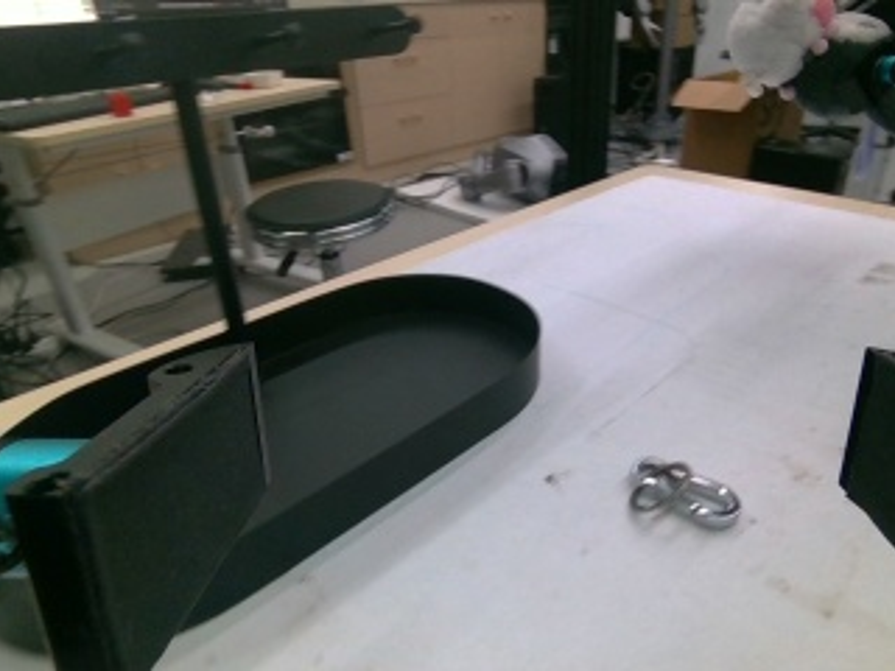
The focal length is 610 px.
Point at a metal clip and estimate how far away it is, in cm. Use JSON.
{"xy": [667, 485], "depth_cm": 26.8}
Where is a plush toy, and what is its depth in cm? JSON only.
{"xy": [804, 46], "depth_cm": 34.3}
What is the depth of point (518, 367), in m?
0.32
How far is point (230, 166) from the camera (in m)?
1.85
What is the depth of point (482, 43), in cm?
315.7
